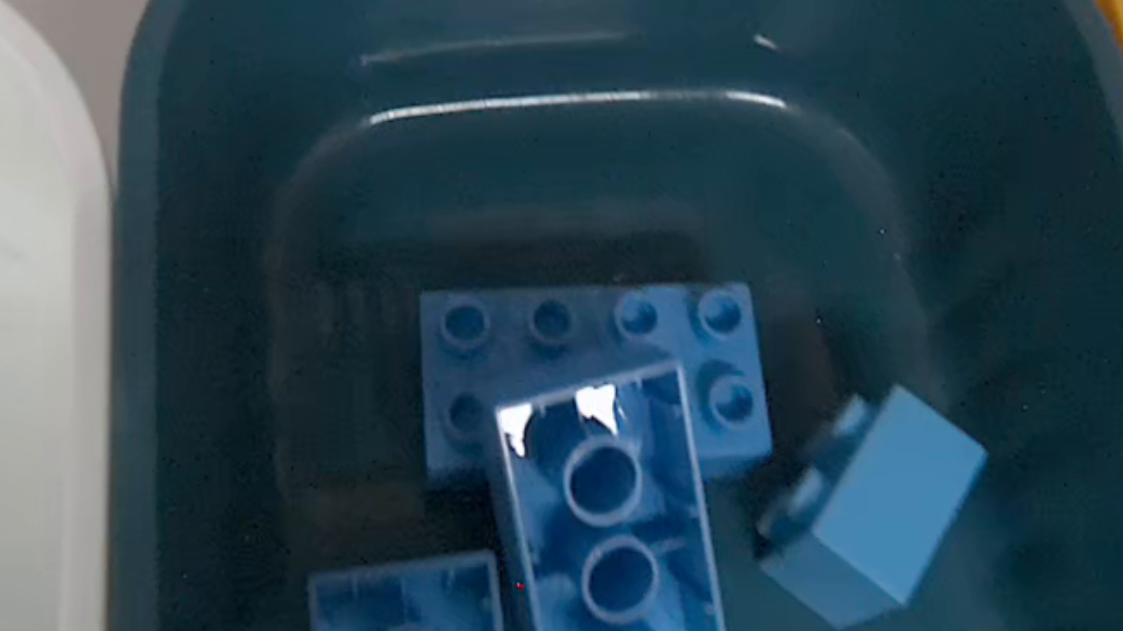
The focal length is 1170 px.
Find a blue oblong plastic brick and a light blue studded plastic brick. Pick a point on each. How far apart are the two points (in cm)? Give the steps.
Blue oblong plastic brick: pixel (601, 512), depth ~ 18.8 cm
Light blue studded plastic brick: pixel (854, 526), depth ~ 19.8 cm
Offset across the image ~ 4.4 cm
Depth offset = 19.8 - 18.8 = 1.0 cm
Total distance = sqrt(offset across the image**2 + depth offset**2) = sqrt(4.4**2 + 1.0**2) = 4.5 cm
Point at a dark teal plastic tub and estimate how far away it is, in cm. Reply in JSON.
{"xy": [509, 59], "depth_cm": 23.9}
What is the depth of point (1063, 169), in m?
0.205
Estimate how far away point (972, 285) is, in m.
0.233
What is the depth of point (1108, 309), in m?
0.197
